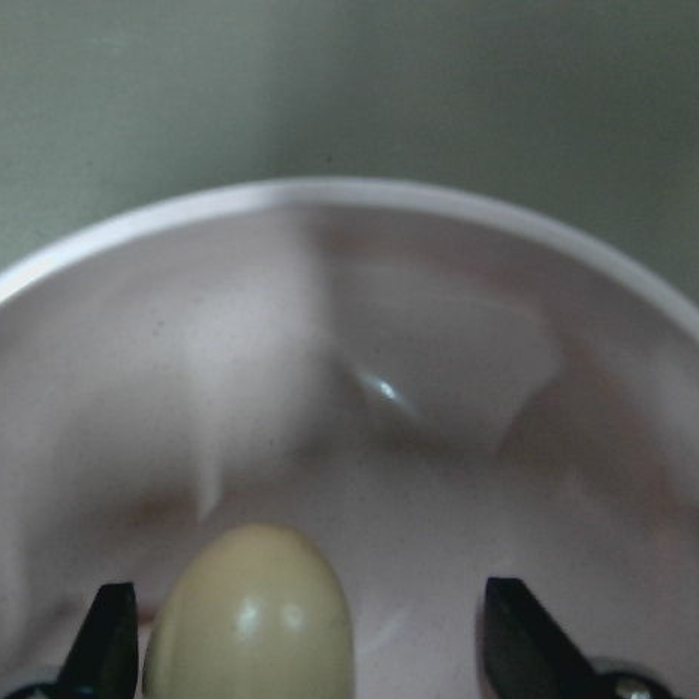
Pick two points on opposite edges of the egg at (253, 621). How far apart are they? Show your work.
Real span ≈ 3.9 cm
Edges: (156, 621), (350, 621)
Apparent span = 350 - 156 = 194 px
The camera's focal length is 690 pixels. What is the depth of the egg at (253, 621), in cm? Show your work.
Depth = focal length × real span / apparent span = 690 × 3.9 / 194 = 13.9 cm
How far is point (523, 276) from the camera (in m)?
0.153
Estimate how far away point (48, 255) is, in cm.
14.6
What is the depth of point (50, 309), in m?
0.127
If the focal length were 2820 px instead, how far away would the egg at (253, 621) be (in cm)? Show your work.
Depth = focal length × real span / apparent span = 2820 × 3.9 / 194 = 56.7 cm
